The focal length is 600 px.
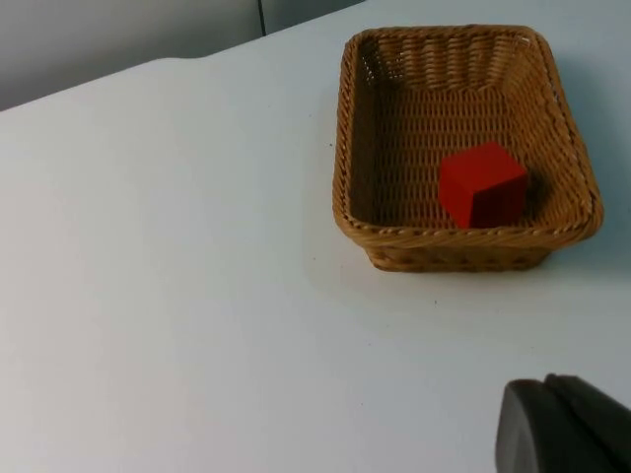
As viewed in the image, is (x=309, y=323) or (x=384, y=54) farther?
(x=384, y=54)

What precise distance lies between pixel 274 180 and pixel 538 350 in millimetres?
282

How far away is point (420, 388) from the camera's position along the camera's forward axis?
1.415 ft

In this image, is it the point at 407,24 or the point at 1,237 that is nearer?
the point at 1,237

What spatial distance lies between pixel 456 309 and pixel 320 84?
0.33 meters

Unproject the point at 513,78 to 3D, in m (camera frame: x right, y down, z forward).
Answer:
(0.196, -0.171, 0.616)

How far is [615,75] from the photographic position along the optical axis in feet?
2.19

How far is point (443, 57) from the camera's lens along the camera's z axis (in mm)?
622

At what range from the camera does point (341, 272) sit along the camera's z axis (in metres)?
0.50

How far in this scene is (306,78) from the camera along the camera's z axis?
69.5 centimetres

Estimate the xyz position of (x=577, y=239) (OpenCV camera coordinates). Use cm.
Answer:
(18.5, -0.5, 43.7)

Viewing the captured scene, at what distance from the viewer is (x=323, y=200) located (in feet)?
1.84

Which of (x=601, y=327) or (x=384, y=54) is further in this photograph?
(x=384, y=54)

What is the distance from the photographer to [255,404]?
1.409 ft

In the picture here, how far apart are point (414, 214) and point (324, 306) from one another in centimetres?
12.0

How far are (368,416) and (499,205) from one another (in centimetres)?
20.1

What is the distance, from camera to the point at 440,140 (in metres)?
0.59

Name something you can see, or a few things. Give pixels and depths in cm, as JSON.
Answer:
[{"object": "shared woven wicker basket", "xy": [347, 148], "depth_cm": 51.4}]
